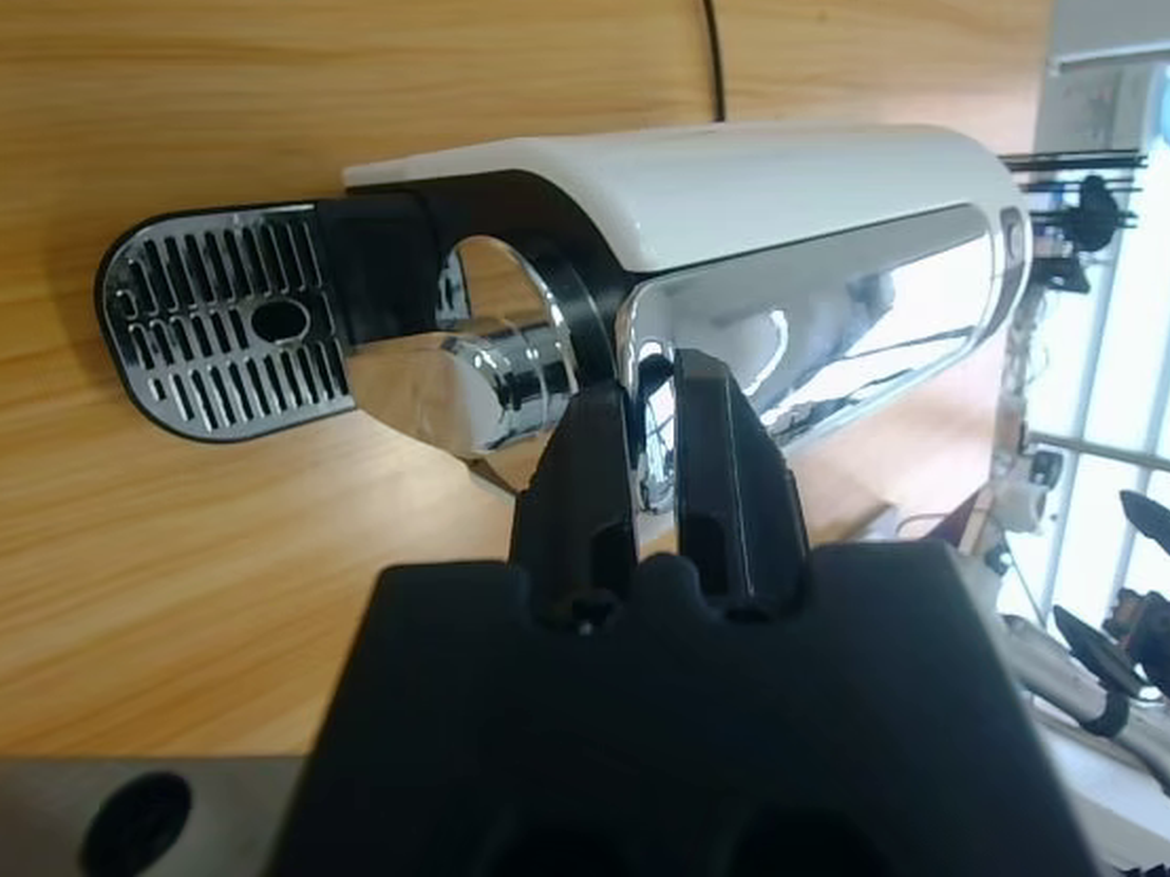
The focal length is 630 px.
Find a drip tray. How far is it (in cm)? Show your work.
Pixel: (214, 305)
Edge pixels: (195, 214), (245, 439)
Apparent size = √((245 - 195)² + (439 - 214)²) = 230 px
Physical size ≈ 8.2 cm
Depth = focal length · physical size / apparent size = 630 · 8.2 / 230 = 22.5 cm
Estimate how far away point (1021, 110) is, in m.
0.736
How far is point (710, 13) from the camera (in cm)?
37.6
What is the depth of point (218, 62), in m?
0.225
